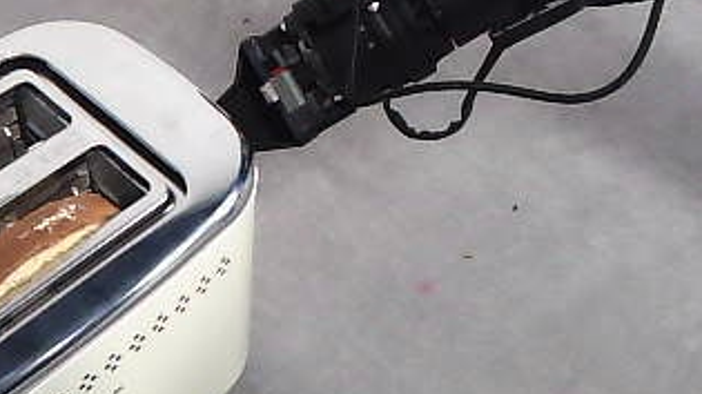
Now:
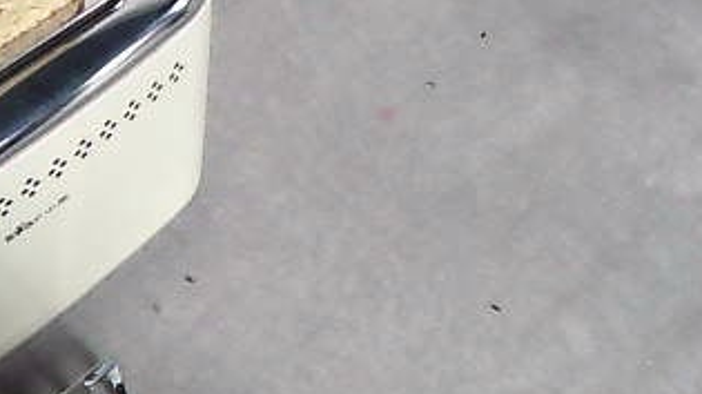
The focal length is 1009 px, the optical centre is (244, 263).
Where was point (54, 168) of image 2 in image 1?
[110, 362]
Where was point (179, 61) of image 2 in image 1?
[226, 255]
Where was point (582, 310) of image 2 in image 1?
out of view
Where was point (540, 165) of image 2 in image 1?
[581, 333]
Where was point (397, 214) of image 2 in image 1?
[442, 387]
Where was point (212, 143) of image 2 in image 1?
[258, 322]
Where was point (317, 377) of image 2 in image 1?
out of view
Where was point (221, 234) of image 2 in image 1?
out of view
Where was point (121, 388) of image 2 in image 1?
out of view
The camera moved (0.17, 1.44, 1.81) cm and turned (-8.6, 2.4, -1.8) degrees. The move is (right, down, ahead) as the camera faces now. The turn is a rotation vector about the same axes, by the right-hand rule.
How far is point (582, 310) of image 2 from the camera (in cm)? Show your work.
Match in image 1: out of view, so can't triangulate
Depth ≈ 55.3 cm
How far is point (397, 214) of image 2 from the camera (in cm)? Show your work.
Match in image 1: (442, 387)
Lens distortion: small
With the camera's turn undone = (442, 387) rotated by (8.6, -2.4, 1.8) degrees = (396, 240)
Disparity in y = 240 - 214 = 26 px
Pixels from centre = 240 - 263 = -23 px
Depth = (focal length * move down - pixels from centre * move ahead) / disparity = (1009 * 1.44 - (-23) * 1.81) / 26 = (1452.96 - (-41.63)) / 26 = 1494.59 / 26 = 57.5 cm
